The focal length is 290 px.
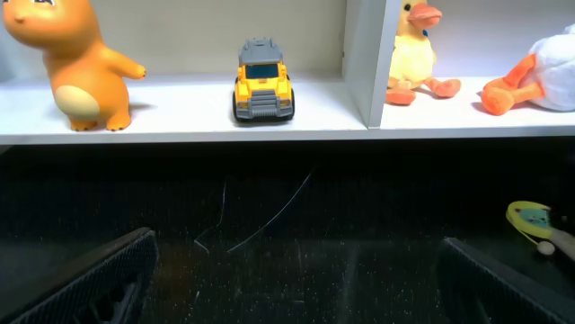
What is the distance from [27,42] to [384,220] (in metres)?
0.38

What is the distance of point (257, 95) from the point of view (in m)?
0.28

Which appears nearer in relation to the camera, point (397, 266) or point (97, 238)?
point (397, 266)

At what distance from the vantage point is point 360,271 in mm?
266

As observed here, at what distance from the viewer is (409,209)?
0.33m

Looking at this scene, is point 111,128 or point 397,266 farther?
point 111,128

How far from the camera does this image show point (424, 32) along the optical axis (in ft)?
1.11

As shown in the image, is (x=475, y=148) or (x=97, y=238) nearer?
(x=97, y=238)

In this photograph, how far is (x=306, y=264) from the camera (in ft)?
0.90

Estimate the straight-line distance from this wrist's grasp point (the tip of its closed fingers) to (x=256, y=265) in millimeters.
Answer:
190

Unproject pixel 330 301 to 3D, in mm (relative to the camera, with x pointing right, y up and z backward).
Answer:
(41, -115, -242)

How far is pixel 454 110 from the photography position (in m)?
0.32

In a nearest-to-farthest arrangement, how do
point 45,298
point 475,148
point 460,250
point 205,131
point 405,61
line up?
point 45,298
point 460,250
point 205,131
point 405,61
point 475,148

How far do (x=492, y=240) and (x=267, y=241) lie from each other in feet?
0.74

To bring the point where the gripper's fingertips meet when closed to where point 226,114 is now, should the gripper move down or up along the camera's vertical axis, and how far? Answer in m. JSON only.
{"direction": "up", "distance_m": 0.090}

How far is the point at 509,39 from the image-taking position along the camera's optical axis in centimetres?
38.9

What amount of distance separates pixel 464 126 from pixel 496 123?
0.04 meters

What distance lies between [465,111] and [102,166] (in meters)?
0.48

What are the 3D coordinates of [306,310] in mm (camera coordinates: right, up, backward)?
(21, -120, -235)

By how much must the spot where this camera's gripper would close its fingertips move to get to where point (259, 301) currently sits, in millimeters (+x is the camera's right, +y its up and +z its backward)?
(-19, -80, -146)

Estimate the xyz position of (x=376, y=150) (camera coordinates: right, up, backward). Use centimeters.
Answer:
(14.3, 1.8, -43.3)

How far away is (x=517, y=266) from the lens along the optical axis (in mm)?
263

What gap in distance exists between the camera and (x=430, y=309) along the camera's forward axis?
0.765 ft

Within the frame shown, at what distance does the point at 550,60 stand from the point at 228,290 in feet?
1.26

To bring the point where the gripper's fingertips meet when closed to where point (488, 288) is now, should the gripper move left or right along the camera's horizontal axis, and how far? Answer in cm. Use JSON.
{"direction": "right", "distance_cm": 5.1}

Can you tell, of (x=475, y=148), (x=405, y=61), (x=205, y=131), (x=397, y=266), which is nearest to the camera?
(x=397, y=266)

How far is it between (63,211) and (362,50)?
0.39m
